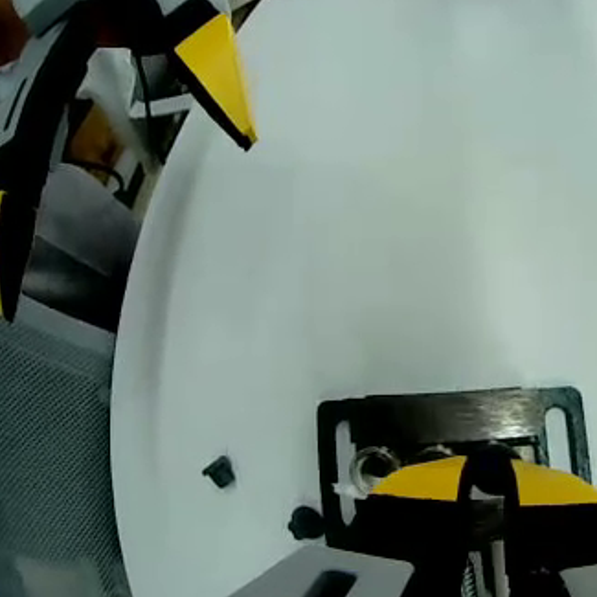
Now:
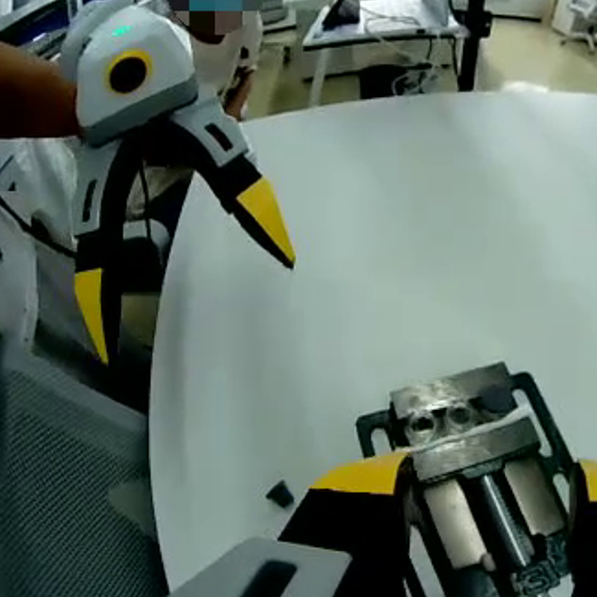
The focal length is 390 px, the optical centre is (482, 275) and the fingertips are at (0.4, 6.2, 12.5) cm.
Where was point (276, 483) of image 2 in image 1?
[217, 458]
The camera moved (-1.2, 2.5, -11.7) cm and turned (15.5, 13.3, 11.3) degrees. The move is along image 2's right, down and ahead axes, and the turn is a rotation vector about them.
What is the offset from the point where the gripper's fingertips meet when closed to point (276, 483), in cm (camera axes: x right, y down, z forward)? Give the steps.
Same point in image 1: (217, 458)
Lens distortion: too large to triangulate
Estimated depth ≈ 21.2 cm
Right of the camera ≈ -14.1 cm
Down from the camera ≈ 14.3 cm
Offset = (right, down, depth) - fingertips = (-14.1, 14.3, 21.2) - (0.4, 6.2, 12.5) = (-14.5, 8.1, 8.7) cm
Between the fingers? no
